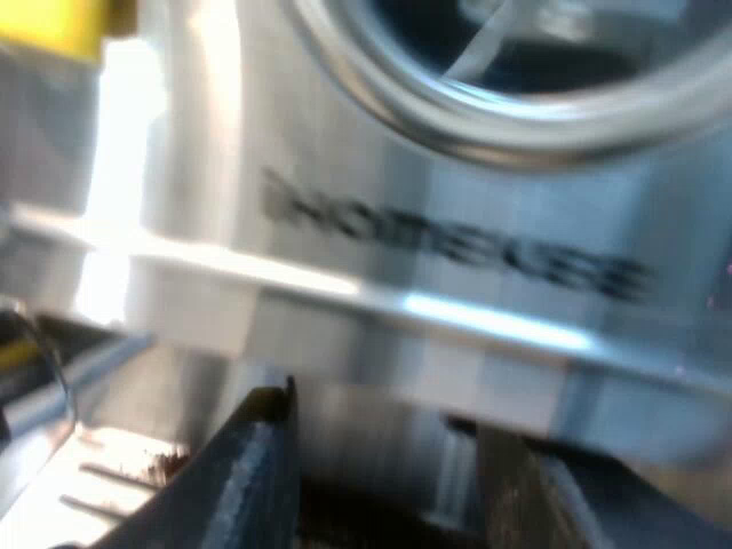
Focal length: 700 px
Query: Can you measure the point at 93,480 to the point at 141,349?
[A] 81 mm
[B] 53 mm
Result: [B]
Query: what is distance between the point at 219,375 and the point at 40,496
[A] 40 mm
[B] 78 mm
[C] 20 mm
[D] 10 mm
Result: [B]
Query: In this picture, how far from the camera is the point at 141,349?
[A] 1957 mm
[B] 270 mm
[C] 522 mm
[D] 1011 mm
Result: [B]
Query: What is the depth value of the point at 219,375?
[A] 394 mm
[B] 183 mm
[C] 268 mm
[D] 125 mm
Result: [C]
Query: Estimate depth: the point at 394,488.
[A] 270 mm
[B] 153 mm
Result: [A]
Query: I want to know how far the point at 40,496 is from the camera.
[A] 144 mm
[B] 261 mm
Result: [B]
Query: Camera-to-point at 96,394 range?
[A] 282 mm
[B] 537 mm
Result: [A]
